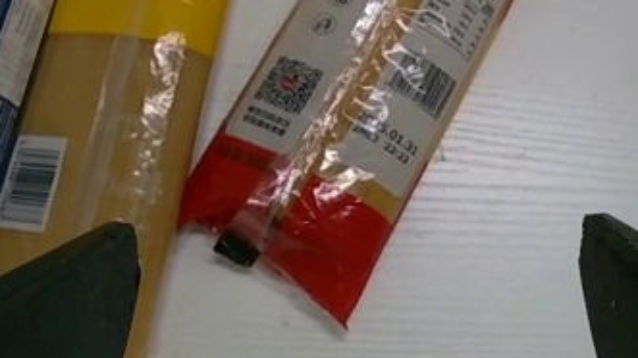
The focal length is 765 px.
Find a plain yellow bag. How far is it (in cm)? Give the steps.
Pixel: (132, 35)
Opposite edges: (34, 76), (201, 113)
Apparent span = √((201 - 34)² + (113 - 76)²) = 171 px
Actual span ≈ 7.0 cm
Depth = focal length · actual span / apparent span = 765 · 7.0 / 171 = 31.3 cm
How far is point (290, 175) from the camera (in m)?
0.301
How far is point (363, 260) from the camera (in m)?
0.306
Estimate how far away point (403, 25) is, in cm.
32.7
